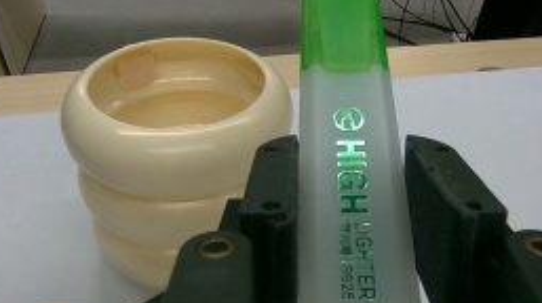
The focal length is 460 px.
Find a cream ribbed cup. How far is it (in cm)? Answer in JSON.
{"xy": [176, 106], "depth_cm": 25.6}
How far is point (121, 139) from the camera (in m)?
0.179
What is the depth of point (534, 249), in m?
0.069
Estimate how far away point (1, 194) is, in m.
0.275
